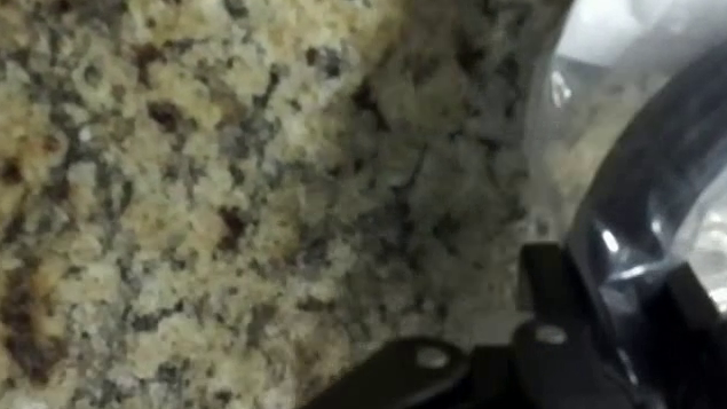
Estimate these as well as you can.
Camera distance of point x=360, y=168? 7.4 inches
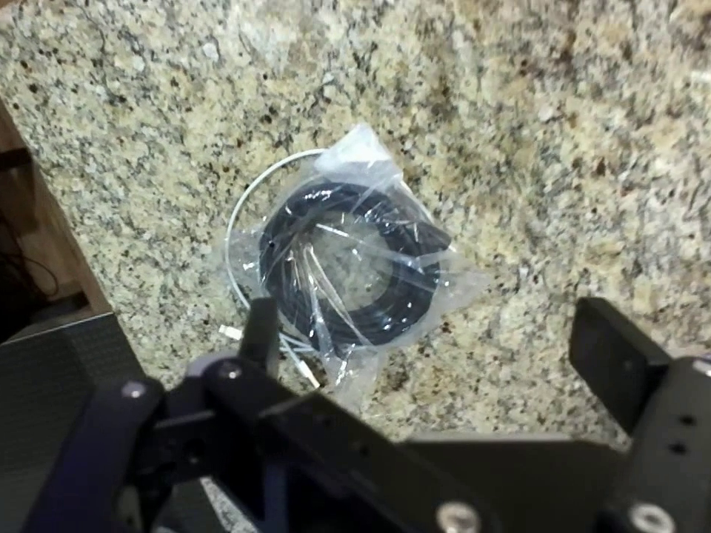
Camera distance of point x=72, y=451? 3.5 inches
